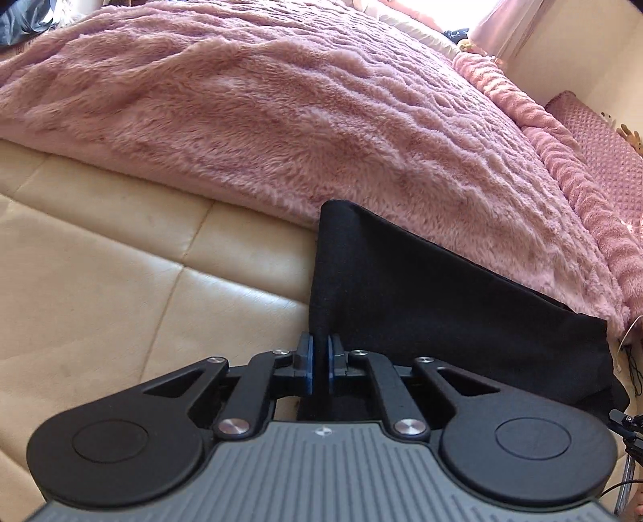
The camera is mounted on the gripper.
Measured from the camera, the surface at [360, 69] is 360 mm away.
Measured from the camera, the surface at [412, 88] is 425 mm away.
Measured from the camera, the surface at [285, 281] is 212 mm away.
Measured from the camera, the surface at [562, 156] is 773 mm away.
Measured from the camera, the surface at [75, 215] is 172 mm away.
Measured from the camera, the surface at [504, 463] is 42 mm away.
